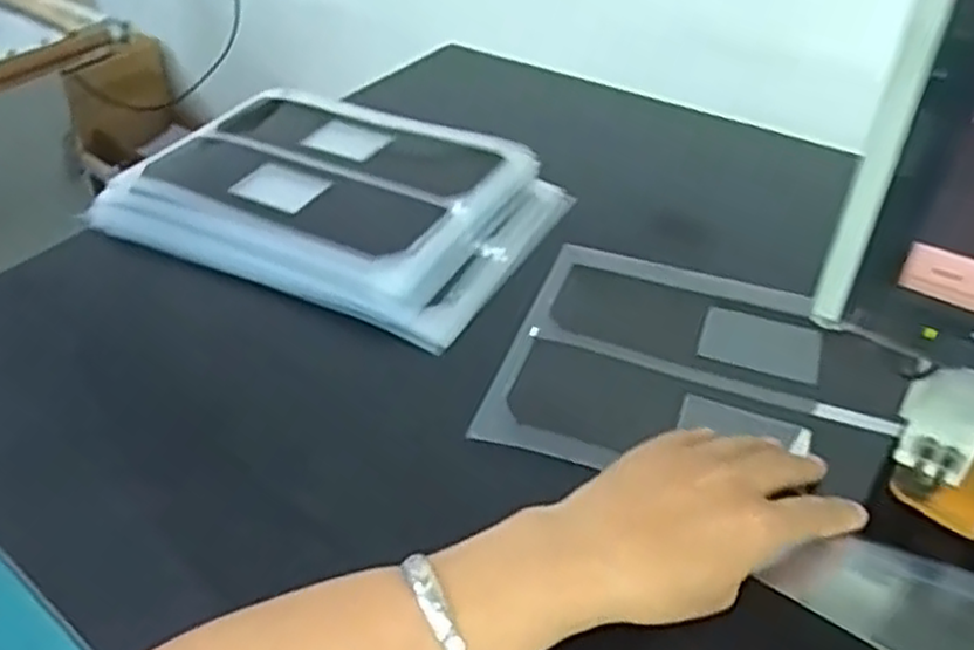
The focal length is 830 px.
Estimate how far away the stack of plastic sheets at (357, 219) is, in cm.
66.9
